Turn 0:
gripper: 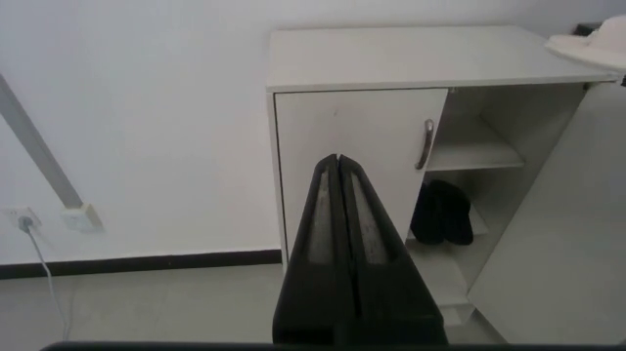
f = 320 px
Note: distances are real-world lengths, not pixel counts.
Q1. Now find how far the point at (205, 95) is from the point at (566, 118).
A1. Around 65.3 cm

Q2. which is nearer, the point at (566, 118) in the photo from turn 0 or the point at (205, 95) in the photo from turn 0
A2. The point at (566, 118) in the photo from turn 0

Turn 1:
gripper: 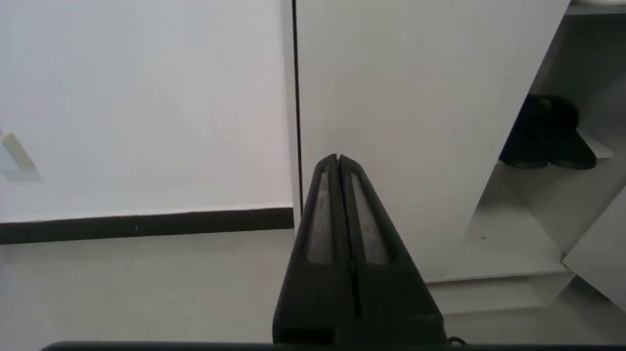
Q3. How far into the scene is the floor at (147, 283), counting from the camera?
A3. Around 66.6 cm

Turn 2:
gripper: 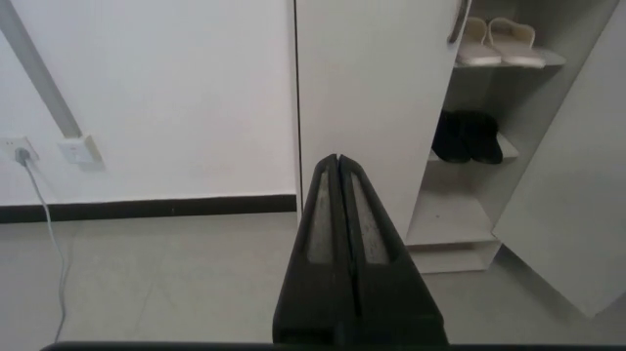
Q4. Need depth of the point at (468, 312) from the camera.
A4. Around 75.6 cm

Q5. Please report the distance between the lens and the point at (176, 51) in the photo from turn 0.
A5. Around 60.1 cm

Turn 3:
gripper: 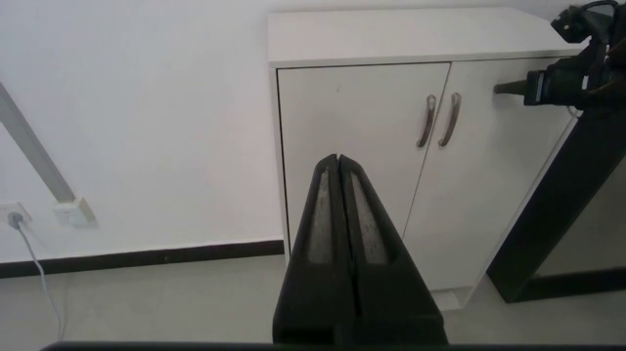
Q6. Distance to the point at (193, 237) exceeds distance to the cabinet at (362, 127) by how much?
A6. Around 48.3 cm

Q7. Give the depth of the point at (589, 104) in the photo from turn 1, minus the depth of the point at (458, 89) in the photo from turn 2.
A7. -27.2 cm

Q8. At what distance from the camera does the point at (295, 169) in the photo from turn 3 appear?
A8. Around 48.6 cm

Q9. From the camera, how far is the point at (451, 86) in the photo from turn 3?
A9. Around 43.8 cm

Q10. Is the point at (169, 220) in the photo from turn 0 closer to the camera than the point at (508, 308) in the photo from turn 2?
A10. No

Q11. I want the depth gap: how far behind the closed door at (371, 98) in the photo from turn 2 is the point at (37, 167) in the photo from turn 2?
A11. Around 33.8 cm

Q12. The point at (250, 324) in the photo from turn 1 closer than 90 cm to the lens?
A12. Yes

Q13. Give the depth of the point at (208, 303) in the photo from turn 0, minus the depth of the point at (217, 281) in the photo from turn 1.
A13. 26.6 cm

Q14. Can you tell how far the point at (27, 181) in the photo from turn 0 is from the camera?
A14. Around 75.9 cm

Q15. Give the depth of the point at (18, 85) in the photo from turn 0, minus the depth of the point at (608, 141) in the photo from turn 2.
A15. 13.0 cm

